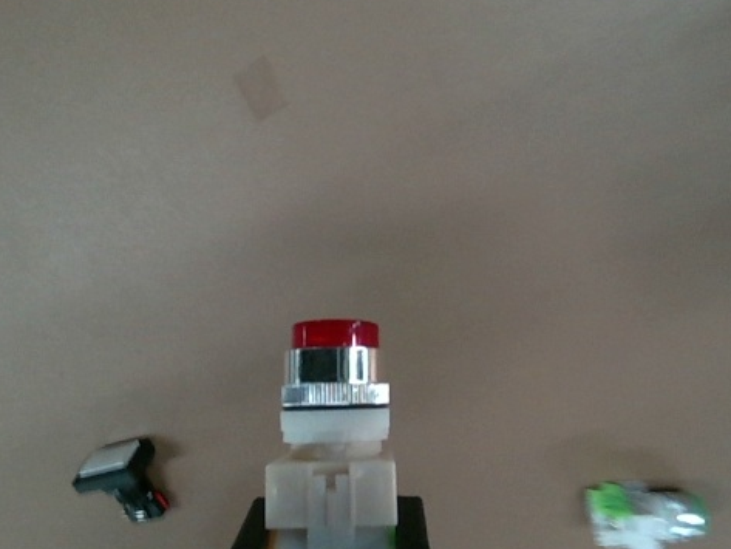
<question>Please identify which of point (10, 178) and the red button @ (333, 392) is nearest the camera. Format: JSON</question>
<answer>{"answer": "red button @ (333, 392)"}</answer>
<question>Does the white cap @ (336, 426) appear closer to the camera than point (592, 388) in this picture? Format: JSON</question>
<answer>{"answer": true}</answer>
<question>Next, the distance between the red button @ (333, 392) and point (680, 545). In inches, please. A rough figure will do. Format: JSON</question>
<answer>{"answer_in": 14}</answer>
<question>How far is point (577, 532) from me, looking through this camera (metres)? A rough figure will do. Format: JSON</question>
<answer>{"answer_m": 0.39}</answer>
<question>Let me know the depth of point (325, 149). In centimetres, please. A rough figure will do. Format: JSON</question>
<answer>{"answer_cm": 35}</answer>
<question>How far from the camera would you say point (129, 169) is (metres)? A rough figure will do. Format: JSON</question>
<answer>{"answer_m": 0.37}</answer>
